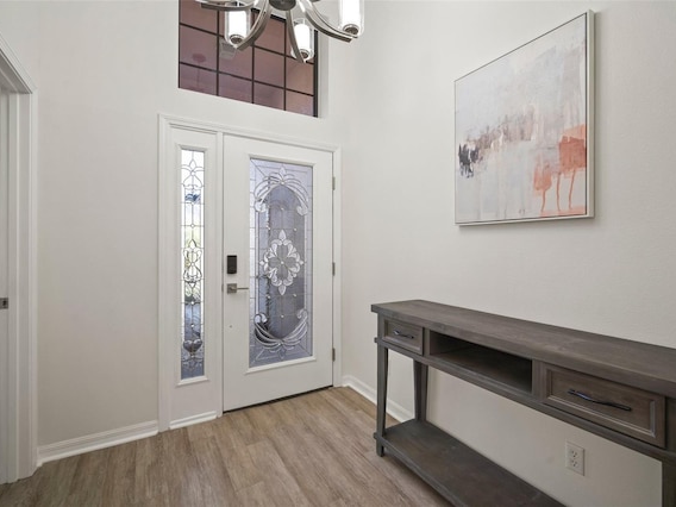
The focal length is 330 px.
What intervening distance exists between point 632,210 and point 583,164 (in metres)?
0.25

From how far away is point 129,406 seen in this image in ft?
7.22

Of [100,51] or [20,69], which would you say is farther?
[100,51]

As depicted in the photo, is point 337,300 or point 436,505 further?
point 337,300

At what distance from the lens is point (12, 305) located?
180 cm

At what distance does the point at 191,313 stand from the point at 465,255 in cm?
190

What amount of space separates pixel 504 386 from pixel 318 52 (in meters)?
3.02

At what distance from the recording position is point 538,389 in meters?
1.17

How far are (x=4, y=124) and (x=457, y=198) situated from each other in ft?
8.12

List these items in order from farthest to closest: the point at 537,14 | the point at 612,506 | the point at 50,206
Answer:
the point at 50,206, the point at 537,14, the point at 612,506

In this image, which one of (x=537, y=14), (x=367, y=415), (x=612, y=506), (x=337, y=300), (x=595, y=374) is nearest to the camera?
(x=595, y=374)

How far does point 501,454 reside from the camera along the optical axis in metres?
1.72

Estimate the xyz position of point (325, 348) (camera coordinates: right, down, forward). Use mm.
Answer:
(-105, 822, 2909)

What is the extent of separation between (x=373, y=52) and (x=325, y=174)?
1.05 metres

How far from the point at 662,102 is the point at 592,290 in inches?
28.7

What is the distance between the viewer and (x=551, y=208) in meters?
1.48

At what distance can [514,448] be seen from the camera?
166 centimetres

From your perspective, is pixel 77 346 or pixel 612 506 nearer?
pixel 612 506

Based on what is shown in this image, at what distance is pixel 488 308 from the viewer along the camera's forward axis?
70.3 inches

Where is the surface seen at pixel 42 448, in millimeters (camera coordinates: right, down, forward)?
(-1719, 1133, 1987)

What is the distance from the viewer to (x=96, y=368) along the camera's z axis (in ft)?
6.95

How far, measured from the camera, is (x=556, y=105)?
1.46 meters

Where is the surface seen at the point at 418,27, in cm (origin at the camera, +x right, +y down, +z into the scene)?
(55, -153, 226)
